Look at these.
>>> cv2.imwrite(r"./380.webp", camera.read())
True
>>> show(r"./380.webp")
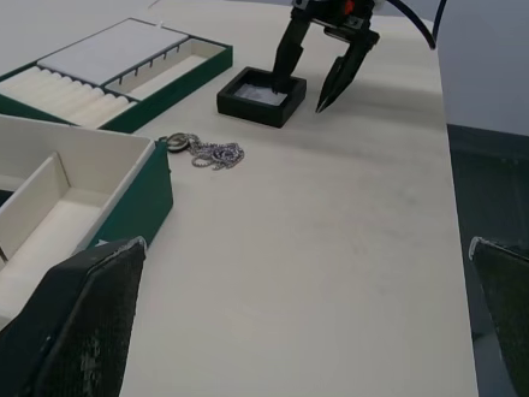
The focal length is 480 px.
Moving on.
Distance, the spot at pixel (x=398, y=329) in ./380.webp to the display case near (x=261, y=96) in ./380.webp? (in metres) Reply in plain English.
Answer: The straight-line distance between the spot at pixel (x=398, y=329) in ./380.webp and the display case near (x=261, y=96) in ./380.webp is 0.273 m.
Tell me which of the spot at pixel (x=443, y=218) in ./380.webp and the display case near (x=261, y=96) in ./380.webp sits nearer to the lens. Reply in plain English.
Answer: Depth-wise, of the spot at pixel (x=443, y=218) in ./380.webp and the display case near (x=261, y=96) in ./380.webp, the nearer is the spot at pixel (x=443, y=218) in ./380.webp.
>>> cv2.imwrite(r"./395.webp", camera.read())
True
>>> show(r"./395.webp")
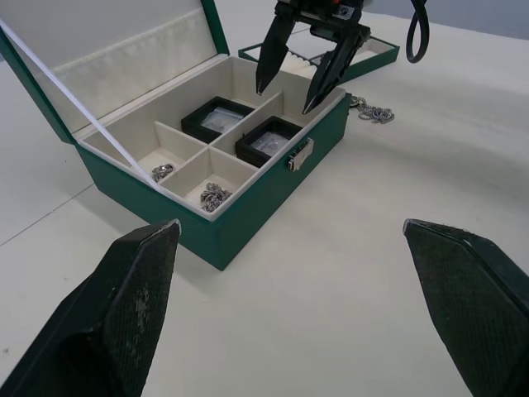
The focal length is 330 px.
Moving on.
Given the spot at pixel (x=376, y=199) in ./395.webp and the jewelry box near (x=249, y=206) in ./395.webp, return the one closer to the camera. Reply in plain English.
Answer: Looking at the spot at pixel (x=376, y=199) in ./395.webp and the jewelry box near (x=249, y=206) in ./395.webp, what sits nearer the lens is the jewelry box near (x=249, y=206) in ./395.webp.
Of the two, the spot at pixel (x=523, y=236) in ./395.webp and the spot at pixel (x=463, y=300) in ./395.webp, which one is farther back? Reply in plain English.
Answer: Out of the spot at pixel (x=523, y=236) in ./395.webp and the spot at pixel (x=463, y=300) in ./395.webp, the one further from the camera is the spot at pixel (x=523, y=236) in ./395.webp.
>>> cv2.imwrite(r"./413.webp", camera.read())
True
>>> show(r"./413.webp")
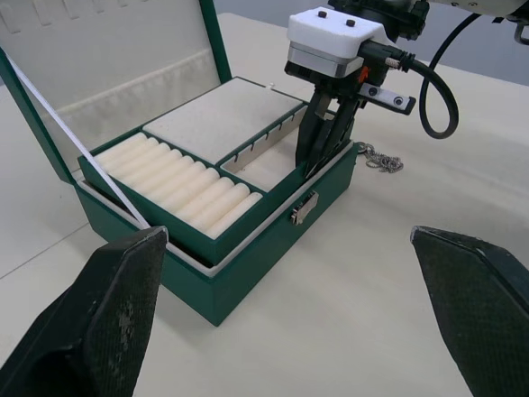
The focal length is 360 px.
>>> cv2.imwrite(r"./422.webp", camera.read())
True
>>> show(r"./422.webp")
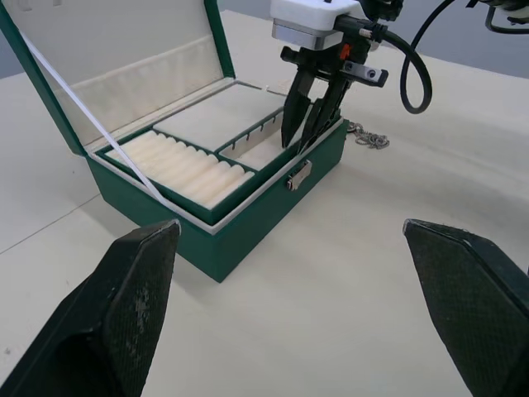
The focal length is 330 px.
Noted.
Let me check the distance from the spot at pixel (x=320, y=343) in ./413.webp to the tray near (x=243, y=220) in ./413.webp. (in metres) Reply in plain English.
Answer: A straight line from the spot at pixel (x=320, y=343) in ./413.webp to the tray near (x=243, y=220) in ./413.webp would be 0.113 m long.
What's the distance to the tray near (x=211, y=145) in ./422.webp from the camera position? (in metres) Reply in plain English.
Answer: The tray near (x=211, y=145) in ./422.webp sits 0.327 m from the camera.
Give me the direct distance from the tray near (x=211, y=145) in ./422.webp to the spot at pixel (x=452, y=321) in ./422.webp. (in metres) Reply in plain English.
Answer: The straight-line distance between the tray near (x=211, y=145) in ./422.webp and the spot at pixel (x=452, y=321) in ./422.webp is 0.282 m.
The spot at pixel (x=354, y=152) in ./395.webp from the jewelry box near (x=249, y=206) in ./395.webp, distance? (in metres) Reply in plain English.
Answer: The jewelry box near (x=249, y=206) in ./395.webp lies at a distance from the spot at pixel (x=354, y=152) in ./395.webp of about 0.173 m.
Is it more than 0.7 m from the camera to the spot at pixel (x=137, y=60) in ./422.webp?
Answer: no
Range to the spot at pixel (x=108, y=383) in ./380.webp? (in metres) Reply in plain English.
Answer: The spot at pixel (x=108, y=383) in ./380.webp is at a depth of 0.078 m.
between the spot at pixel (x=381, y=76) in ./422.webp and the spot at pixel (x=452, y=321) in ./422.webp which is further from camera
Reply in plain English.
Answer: Of the pair the spot at pixel (x=381, y=76) in ./422.webp and the spot at pixel (x=452, y=321) in ./422.webp, the one farther out is the spot at pixel (x=381, y=76) in ./422.webp.
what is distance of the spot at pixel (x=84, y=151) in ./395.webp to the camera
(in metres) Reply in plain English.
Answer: Along the camera's viewing axis, the spot at pixel (x=84, y=151) in ./395.webp is 0.288 m out.
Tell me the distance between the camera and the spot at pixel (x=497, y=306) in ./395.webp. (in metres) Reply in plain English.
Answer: Measured from the camera, the spot at pixel (x=497, y=306) in ./395.webp is 0.063 m away.
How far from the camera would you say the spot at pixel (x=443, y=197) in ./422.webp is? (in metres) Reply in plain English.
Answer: In camera coordinates, the spot at pixel (x=443, y=197) in ./422.webp has a depth of 0.357 m.
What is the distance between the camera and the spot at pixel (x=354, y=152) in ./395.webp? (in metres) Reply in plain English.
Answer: Looking through the camera, the spot at pixel (x=354, y=152) in ./395.webp is about 0.370 m away.
